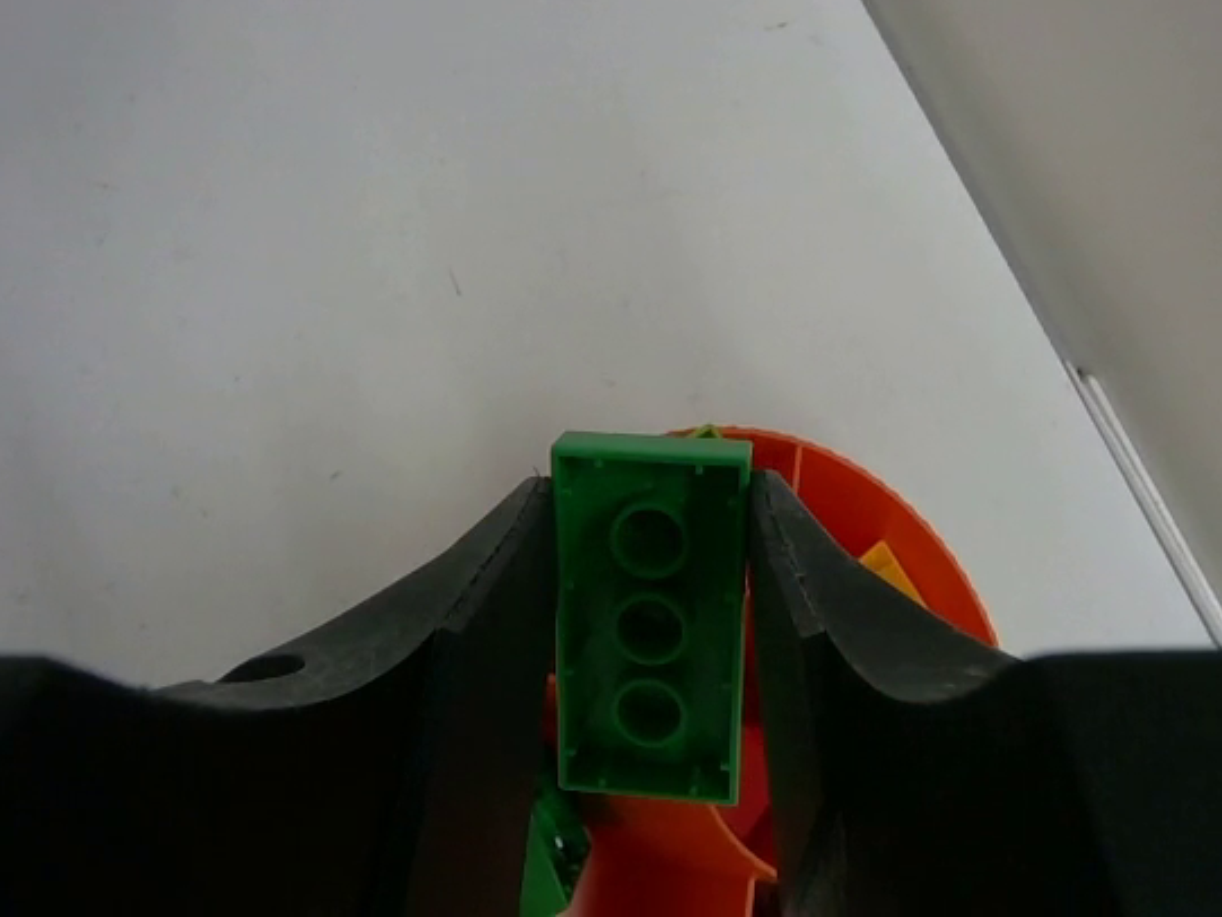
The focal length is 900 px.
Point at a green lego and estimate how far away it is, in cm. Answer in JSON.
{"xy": [649, 504], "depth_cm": 13.9}
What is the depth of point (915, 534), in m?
0.252
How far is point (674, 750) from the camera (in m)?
0.151
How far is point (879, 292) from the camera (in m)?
0.407
